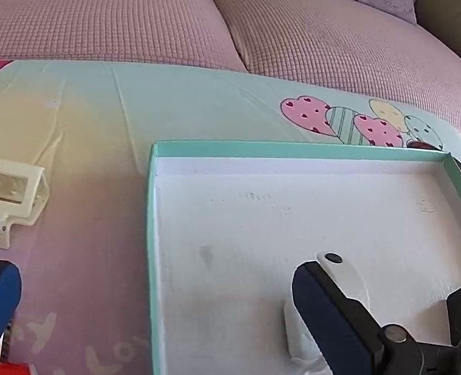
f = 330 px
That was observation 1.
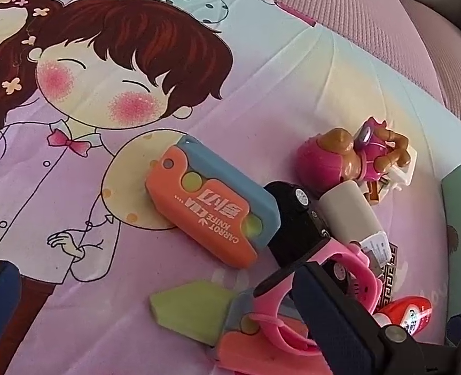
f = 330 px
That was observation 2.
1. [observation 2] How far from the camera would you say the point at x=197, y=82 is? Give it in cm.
21.5 cm
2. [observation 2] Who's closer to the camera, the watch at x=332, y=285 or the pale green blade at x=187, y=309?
the watch
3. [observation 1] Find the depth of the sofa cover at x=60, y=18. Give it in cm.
34.3 cm
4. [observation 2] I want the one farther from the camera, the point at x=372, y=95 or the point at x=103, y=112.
the point at x=372, y=95
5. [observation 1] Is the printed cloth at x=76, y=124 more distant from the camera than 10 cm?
yes
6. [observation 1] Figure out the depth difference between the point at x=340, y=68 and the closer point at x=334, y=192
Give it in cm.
18.6 cm
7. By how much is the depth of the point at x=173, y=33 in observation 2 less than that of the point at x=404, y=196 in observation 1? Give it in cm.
3.5 cm
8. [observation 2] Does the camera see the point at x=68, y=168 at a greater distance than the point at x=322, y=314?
yes
